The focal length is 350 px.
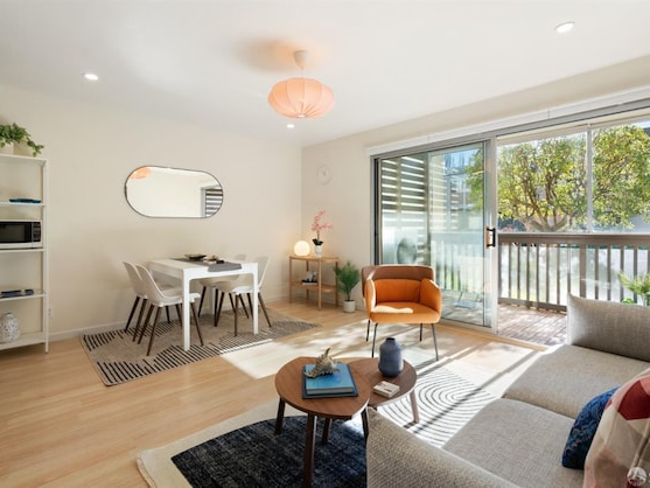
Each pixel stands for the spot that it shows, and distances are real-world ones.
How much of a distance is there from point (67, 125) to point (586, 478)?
4.51m

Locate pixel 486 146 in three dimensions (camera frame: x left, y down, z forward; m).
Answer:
(-1.64, -0.99, 3.52)

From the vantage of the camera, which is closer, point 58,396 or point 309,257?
point 58,396

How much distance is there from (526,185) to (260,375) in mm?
4496

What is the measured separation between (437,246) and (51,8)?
3736 millimetres

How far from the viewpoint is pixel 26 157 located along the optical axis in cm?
310

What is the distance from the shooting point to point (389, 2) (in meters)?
1.99

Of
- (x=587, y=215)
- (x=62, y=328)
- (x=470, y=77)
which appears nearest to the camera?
(x=470, y=77)

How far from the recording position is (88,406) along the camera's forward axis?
7.36 ft

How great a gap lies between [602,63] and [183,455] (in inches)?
153

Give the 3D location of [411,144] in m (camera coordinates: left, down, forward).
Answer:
(-1.01, -1.16, 4.03)

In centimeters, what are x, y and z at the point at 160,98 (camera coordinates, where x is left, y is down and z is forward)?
(161, -143, 347)

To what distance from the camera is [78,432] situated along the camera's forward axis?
6.48 feet

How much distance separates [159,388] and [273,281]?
2851 mm

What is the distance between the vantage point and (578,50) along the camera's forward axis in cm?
249

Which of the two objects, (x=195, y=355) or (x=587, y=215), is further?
(x=587, y=215)

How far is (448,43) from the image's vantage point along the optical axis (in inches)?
94.7

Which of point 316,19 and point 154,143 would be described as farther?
point 154,143

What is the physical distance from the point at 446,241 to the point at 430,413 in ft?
7.30

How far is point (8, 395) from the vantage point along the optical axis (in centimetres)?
240

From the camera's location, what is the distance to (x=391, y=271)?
134 inches

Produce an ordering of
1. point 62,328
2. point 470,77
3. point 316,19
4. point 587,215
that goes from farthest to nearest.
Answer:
1. point 587,215
2. point 62,328
3. point 470,77
4. point 316,19

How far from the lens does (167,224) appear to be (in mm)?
4240
